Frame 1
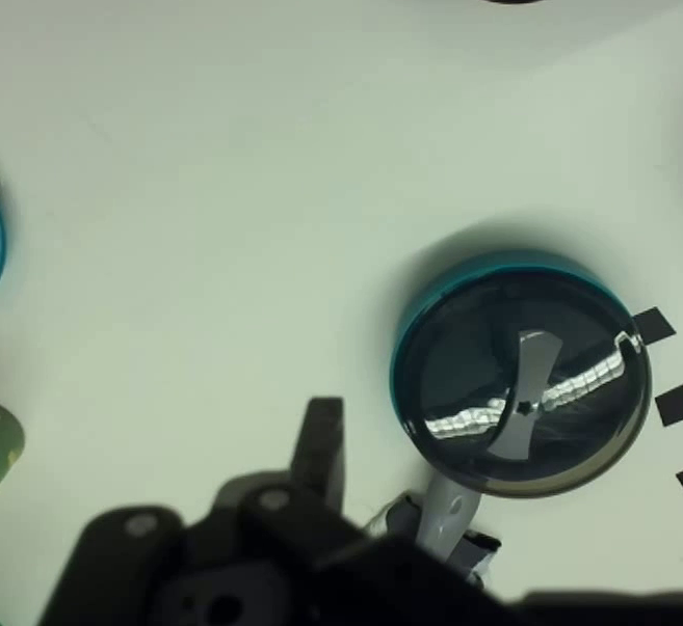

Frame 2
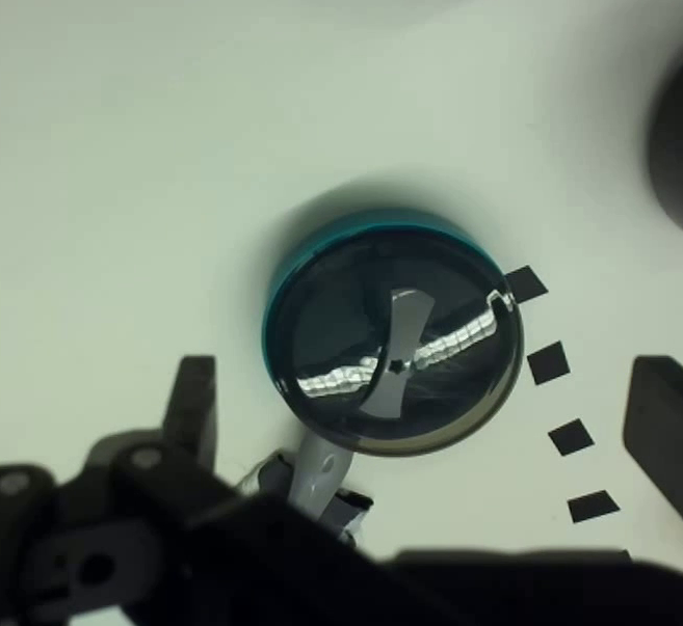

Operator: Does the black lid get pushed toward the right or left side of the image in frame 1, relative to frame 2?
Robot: Right
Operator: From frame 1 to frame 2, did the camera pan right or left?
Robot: Right
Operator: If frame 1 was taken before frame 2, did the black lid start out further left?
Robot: No
